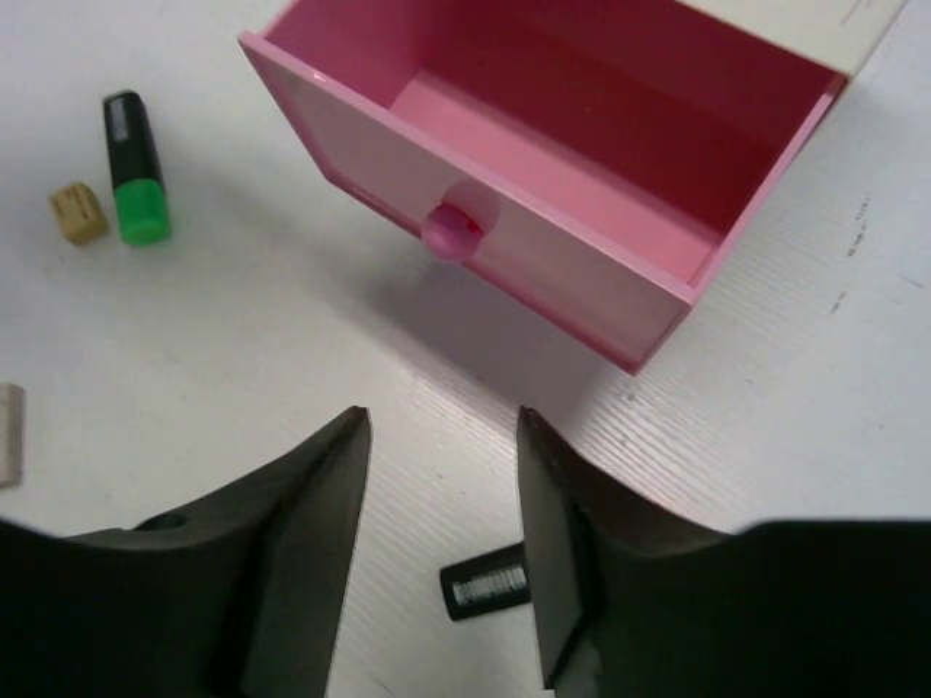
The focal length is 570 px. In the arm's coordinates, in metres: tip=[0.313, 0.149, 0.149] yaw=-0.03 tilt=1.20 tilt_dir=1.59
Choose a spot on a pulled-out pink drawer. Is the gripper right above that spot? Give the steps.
Pulled-out pink drawer: pixel (584, 151)
Where the gripper would land: (482, 475)
Gap right in the image ~ 0.048 m
Gap up in the image ~ 0.115 m
Image right, in the arm's axes = (cos(yaw), sin(yaw)) = (cos(-0.03), sin(-0.03)) = (1.000, -0.030)
Image up, in the arm's axes = (-sin(yaw), cos(yaw)) = (0.030, 1.000)
Move = gap right * image right + gap up * image up = 0.048 * (1.000, -0.030) + 0.115 * (0.030, 1.000) = (0.051, 0.114) m
Target = tip + move = (0.313, 0.149) + (0.051, 0.114) = (0.364, 0.263) m
Length of the move = sqrt(0.051**2 + 0.114**2) = 0.125 m
Lined up (within 0.02 m)? 0.125 >= 0.02, so no
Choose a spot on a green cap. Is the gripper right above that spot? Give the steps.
Green cap: pixel (140, 197)
Where the gripper would land: (482, 475)
Gap right in the image ~ -0.196 m
Gap up in the image ~ 0.155 m
Image right, in the arm's axes = (cos(yaw), sin(yaw)) = (cos(-0.03), sin(-0.03)) = (1.000, -0.030)
Image up, in the arm's axes = (-sin(yaw), cos(yaw)) = (0.030, 1.000)
Move = gap right * image right + gap up * image up = -0.196 * (1.000, -0.030) + 0.155 * (0.030, 1.000) = (-0.191, 0.161) m
Target = tip + move = (0.313, 0.149) + (-0.191, 0.161) = (0.122, 0.310) m
Length of the move = sqrt((-0.191)**2 + 0.161**2) = 0.250 m
Lined up (within 0.02 m)? 0.250 >= 0.02, so no
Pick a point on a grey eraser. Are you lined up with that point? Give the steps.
Grey eraser: pixel (10, 393)
Where the gripper would land: (482, 475)
Gap right in the image ~ -0.258 m
Gap up in the image ~ 0.043 m
Image right, in the arm's axes = (cos(yaw), sin(yaw)) = (cos(-0.03), sin(-0.03)) = (1.000, -0.030)
Image up, in the arm's axes = (-sin(yaw), cos(yaw)) = (0.030, 1.000)
Move = gap right * image right + gap up * image up = -0.258 * (1.000, -0.030) + 0.043 * (0.030, 1.000) = (-0.257, 0.051) m
Target = tip + move = (0.313, 0.149) + (-0.257, 0.051) = (0.056, 0.200) m
Length of the move = sqrt((-0.257)**2 + 0.051**2) = 0.262 m
Lined up (within 0.02 m)? 0.262 >= 0.02, so no
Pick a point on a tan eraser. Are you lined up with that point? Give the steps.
Tan eraser: pixel (76, 207)
Where the gripper would land: (482, 475)
Gap right in the image ~ -0.240 m
Gap up in the image ~ 0.154 m
Image right, in the arm's axes = (cos(yaw), sin(yaw)) = (cos(-0.03), sin(-0.03)) = (1.000, -0.030)
Image up, in the arm's axes = (-sin(yaw), cos(yaw)) = (0.030, 1.000)
Move = gap right * image right + gap up * image up = -0.240 * (1.000, -0.030) + 0.154 * (0.030, 1.000) = (-0.235, 0.161) m
Target = tip + move = (0.313, 0.149) + (-0.235, 0.161) = (0.078, 0.310) m
Length of the move = sqrt((-0.235)**2 + 0.161**2) = 0.285 m
Lined up (within 0.02 m)? 0.285 >= 0.02, so no
